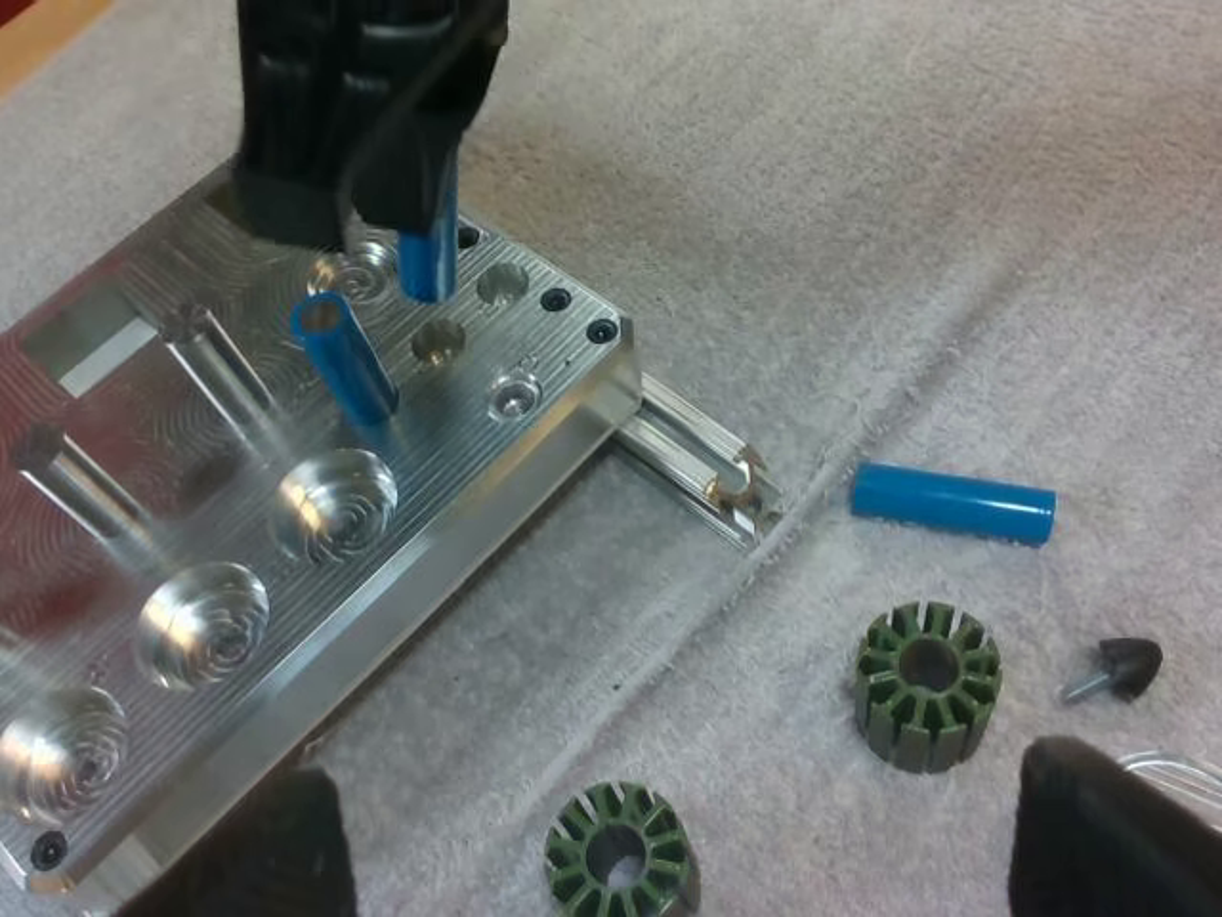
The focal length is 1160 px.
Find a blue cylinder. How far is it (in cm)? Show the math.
Pixel: (905, 495)
Edge pixels: (855, 485), (1052, 519)
Apparent size = sqrt((1052 - 855)**2 + (519 - 485)**2) = 200 px
Actual size ~ 6.4 cm
Distance from the camera = focal length * actual size / apparent size = 1160 * 6.4 / 200 = 37.1 cm
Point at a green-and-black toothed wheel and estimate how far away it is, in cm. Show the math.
Pixel: (927, 669)
Edge pixels: (928, 604), (928, 770)
Apparent size = 770 - 604 = 166 px
Actual size ~ 5.0 cm
Distance from the camera = focal length * actual size / apparent size = 1160 * 5.0 / 166 = 34.9 cm
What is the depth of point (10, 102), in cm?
57.8
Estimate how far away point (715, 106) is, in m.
0.51
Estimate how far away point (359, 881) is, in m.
0.36
